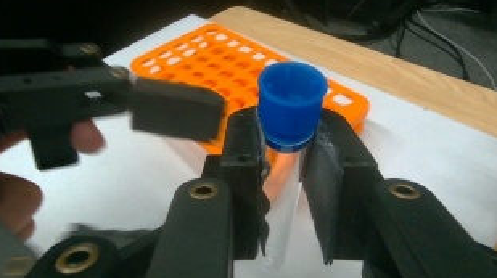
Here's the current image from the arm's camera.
Estimate the distance between the camera and the blue cap. Give it in centimeters. No need to be exact. Just the number.
7

How long is the blue cap, measured along its longest visible side (centimeters)? No need to be exact. Just the number.
2

